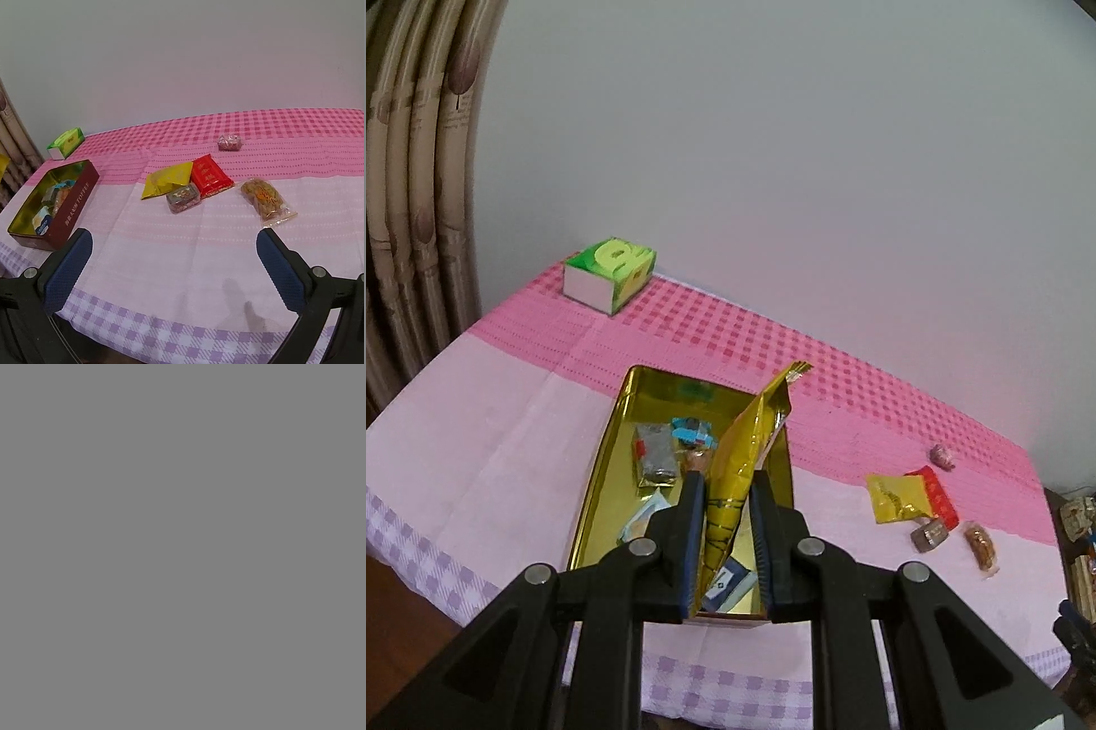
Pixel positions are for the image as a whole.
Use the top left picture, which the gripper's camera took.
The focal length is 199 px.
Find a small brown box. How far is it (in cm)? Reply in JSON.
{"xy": [183, 200], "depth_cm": 30.8}
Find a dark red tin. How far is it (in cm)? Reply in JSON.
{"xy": [75, 209], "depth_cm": 37.4}
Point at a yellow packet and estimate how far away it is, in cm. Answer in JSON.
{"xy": [167, 180], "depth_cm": 35.9}
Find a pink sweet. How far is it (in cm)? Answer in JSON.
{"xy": [229, 142], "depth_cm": 39.8}
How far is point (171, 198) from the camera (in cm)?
31.7
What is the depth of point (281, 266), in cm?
7.5
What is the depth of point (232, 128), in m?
0.47
